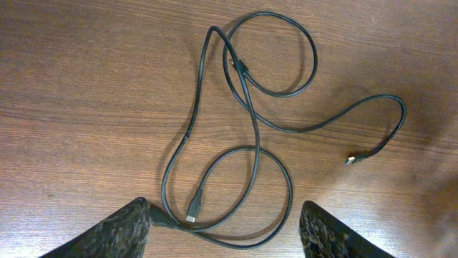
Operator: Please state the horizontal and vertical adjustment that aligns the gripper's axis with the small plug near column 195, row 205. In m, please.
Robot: 0.048 left and 0.165 down
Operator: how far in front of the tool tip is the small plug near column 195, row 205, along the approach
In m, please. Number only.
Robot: 0.173
